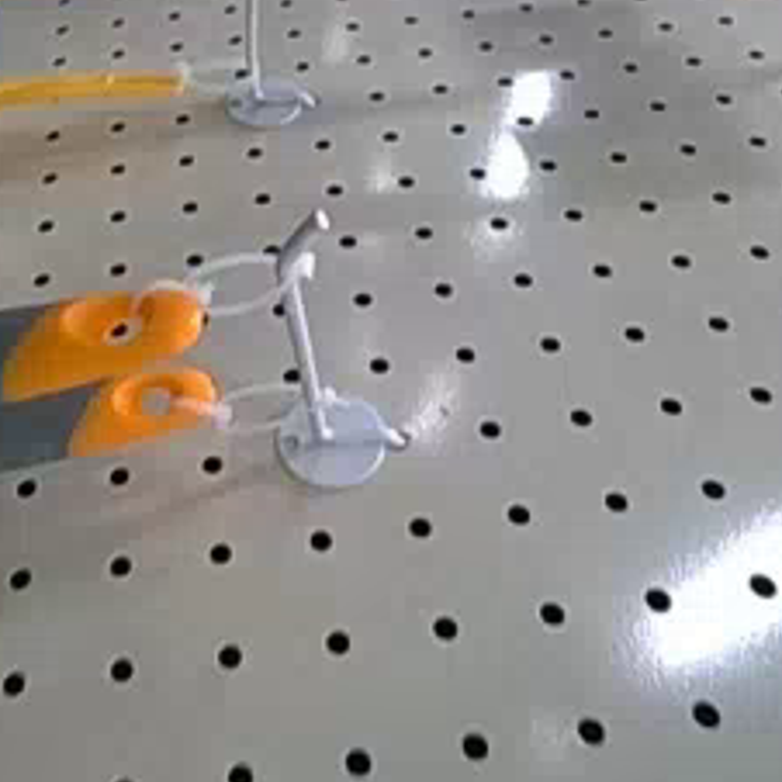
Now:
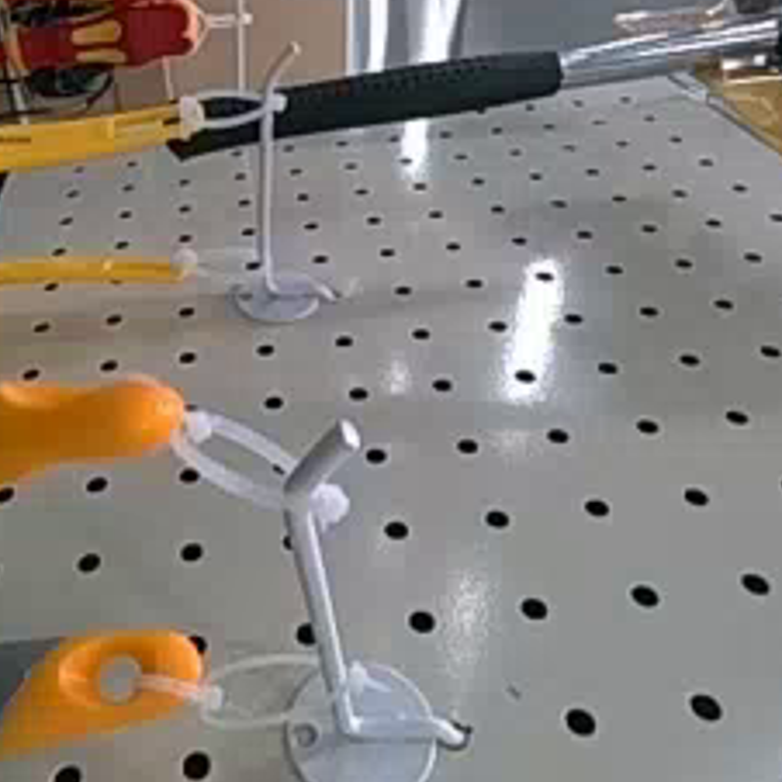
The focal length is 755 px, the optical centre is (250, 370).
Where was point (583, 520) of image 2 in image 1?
[510, 290]
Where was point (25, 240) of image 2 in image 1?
[23, 55]
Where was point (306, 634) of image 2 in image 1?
[292, 375]
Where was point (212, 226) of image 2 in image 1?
[201, 34]
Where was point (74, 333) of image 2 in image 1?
[82, 142]
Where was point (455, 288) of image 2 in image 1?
[423, 94]
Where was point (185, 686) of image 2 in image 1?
[203, 405]
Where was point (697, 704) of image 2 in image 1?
[575, 415]
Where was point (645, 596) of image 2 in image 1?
[550, 345]
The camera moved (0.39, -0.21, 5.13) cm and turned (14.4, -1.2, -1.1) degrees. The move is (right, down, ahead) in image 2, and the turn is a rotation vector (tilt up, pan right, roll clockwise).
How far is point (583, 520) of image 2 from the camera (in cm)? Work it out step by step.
Same point in image 1: (510, 290)
Lens distortion: small
With the camera's turn undone = (510, 290) rotated by (-14.4, 1.2, 1.1) degrees = (529, 486)
Parallax in x = 529 - 583 = -54 px
Pixels from centre = 529 - 250 = 279 px
Depth = (focal length * move right - pixels from centre * move ahead) / parallax = (755 * 0.39 - 279 * 5.13) / (-54) = (294.45 - 1431.27) / (-54) = -1136.82 / (-54) = 21.1 cm
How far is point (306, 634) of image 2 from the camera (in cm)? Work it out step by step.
Same point in image 1: (292, 375)
Lens distortion: small
With the camera's turn undone = (292, 375) rotated by (-14.4, 1.2, 1.1) degrees = (308, 570)
Parallax in y = 570 - 634 = -64 px
Pixels from centre = 570 - 370 = 200 px
Depth = (focal length * move down - pixels from centre * move ahead) / parallax = (755 * (-0.21) - 200 * 5.13) / (-64) = (-158.55 - 1026) / (-64) = -1184.55 / (-64) = 18.5 cm
